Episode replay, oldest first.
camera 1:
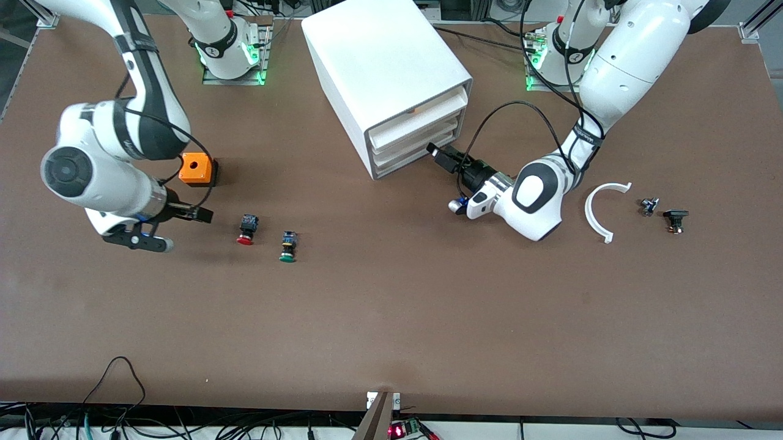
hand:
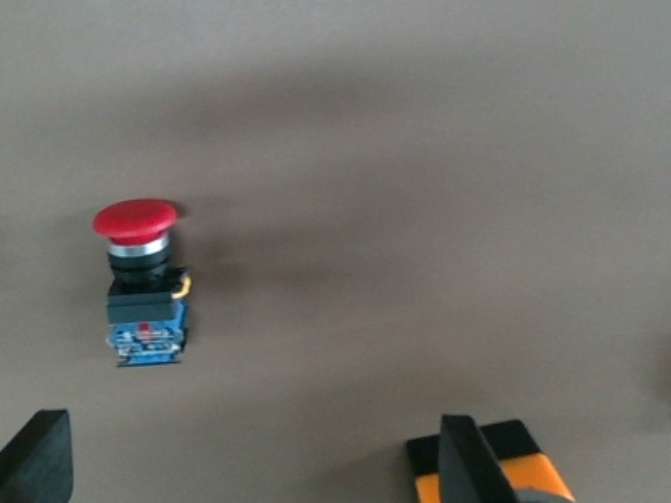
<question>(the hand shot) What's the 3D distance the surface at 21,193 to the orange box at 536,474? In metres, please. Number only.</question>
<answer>0.300</answer>
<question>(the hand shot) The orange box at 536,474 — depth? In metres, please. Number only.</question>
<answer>0.342</answer>
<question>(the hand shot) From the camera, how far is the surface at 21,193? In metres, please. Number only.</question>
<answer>0.302</answer>
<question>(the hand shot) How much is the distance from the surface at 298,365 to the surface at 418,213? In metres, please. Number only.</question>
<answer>0.108</answer>
